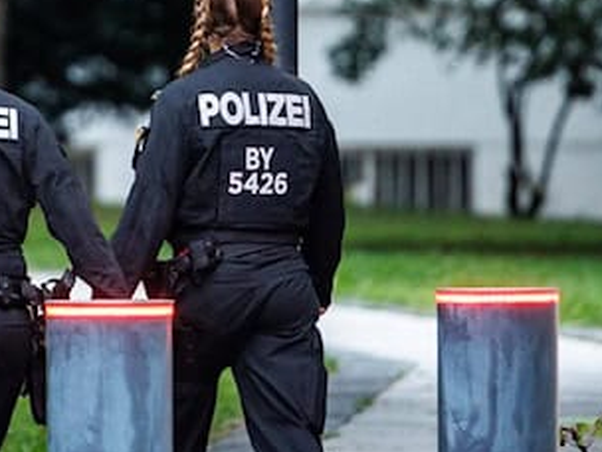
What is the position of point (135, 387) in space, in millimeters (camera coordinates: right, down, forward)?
(-339, 331, 13620)

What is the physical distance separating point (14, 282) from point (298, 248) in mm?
1280

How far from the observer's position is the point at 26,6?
67656 millimetres

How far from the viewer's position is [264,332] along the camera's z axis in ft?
54.3

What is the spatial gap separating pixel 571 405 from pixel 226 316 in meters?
11.0

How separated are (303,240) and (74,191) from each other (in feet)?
4.23

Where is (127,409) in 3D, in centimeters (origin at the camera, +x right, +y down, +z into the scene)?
(-35, 37, 1360)

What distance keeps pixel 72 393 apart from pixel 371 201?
206ft

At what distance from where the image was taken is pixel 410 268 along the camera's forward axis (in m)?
45.4

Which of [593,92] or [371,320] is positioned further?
[593,92]

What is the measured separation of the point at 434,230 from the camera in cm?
5892

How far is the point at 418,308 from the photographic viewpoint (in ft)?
125

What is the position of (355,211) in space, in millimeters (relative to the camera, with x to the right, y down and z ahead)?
(574, -157, 70068)

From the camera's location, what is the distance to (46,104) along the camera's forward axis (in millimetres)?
68167

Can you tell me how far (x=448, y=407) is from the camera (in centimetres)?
1430

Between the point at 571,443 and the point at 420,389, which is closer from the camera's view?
the point at 571,443

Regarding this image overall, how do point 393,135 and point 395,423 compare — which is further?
point 393,135

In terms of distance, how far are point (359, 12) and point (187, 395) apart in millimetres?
52509

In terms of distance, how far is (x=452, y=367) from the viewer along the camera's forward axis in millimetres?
14263

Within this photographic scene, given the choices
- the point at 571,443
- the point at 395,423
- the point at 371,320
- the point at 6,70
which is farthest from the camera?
the point at 6,70

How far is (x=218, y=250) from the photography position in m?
16.5

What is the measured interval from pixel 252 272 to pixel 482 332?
228 cm

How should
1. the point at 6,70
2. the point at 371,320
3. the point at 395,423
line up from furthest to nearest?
the point at 6,70
the point at 371,320
the point at 395,423
